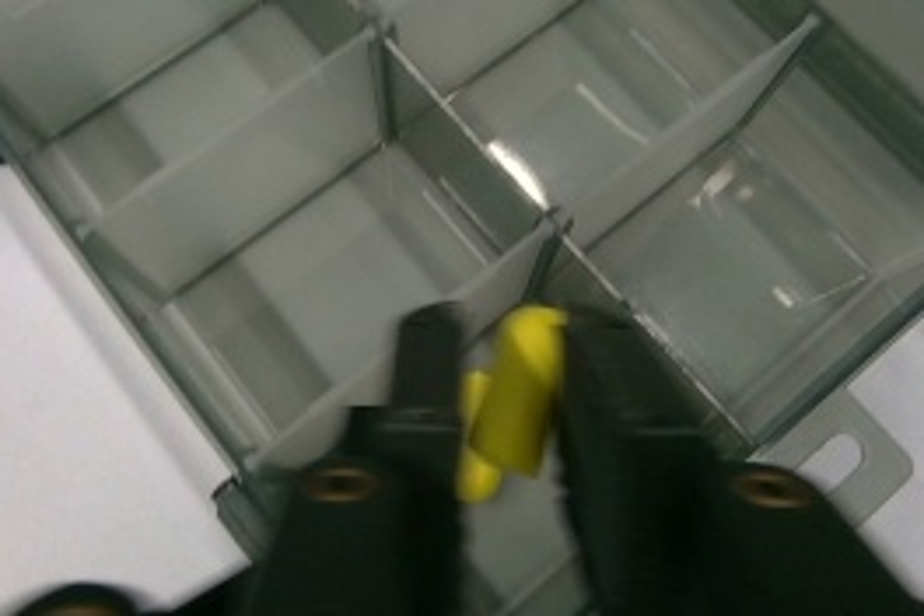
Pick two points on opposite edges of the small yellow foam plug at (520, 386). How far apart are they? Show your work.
Real span: about 2.0 cm
Edges: (501, 467), (541, 304)
Span in pixels = sqrt((541 - 501)^2 + (467 - 304)^2) = 168 px
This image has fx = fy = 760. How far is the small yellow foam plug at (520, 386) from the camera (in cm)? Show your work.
Distance = focal length * real span / span in pixels = 760 * 2.0 / 168 = 9.0 cm
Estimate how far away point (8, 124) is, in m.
0.144
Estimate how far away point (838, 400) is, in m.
0.125
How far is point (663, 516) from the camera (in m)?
0.070
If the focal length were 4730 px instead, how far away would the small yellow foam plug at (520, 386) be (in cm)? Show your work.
Distance = focal length * real span / span in pixels = 4730 * 2.0 / 168 = 56.3 cm
